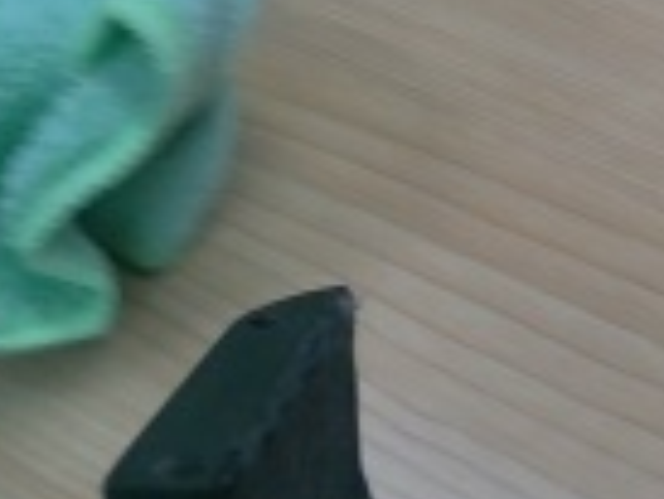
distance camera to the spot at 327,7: 11.2 in
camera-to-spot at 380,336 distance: 7.8 in
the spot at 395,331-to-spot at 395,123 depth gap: 1.7 in
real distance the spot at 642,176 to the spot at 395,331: 2.5 in
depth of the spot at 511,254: 8.1 in
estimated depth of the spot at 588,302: 7.6 in
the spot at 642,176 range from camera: 8.5 in
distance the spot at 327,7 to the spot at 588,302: 5.0 in
